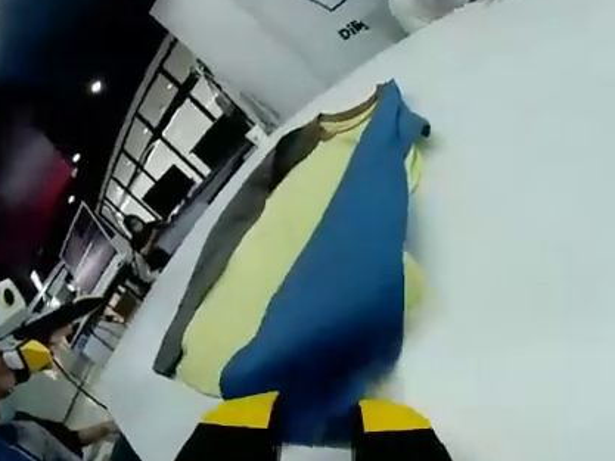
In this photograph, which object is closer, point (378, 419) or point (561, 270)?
point (378, 419)

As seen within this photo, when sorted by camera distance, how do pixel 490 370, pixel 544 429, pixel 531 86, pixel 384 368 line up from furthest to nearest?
pixel 531 86 → pixel 384 368 → pixel 490 370 → pixel 544 429

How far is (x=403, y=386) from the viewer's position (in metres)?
0.122

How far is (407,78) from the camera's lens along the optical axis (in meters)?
0.364

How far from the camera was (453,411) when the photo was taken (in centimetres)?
10.1

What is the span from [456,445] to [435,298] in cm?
7.3

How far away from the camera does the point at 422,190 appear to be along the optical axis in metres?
0.204

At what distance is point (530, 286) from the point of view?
4.52 inches

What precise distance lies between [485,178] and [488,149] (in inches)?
1.31

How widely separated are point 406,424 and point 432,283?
3.39 inches

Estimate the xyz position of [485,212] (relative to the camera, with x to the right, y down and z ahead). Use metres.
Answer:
(0.102, -0.012, 0.158)

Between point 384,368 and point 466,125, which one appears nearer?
point 384,368

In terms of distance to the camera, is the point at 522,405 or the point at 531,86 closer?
the point at 522,405

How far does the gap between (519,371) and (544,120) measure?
18.5 cm

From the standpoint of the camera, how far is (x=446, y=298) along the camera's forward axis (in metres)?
0.140

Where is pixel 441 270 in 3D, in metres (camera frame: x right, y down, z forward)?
(0.070, 0.020, 0.152)

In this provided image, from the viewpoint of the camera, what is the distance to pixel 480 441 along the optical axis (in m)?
0.085

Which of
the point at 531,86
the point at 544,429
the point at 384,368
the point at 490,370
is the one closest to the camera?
the point at 544,429

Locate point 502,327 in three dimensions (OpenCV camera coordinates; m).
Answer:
(0.085, 0.041, 0.112)

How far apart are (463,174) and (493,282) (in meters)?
0.088

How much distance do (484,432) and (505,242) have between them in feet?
0.310

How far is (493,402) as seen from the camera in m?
0.093

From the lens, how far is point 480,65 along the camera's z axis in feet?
0.933
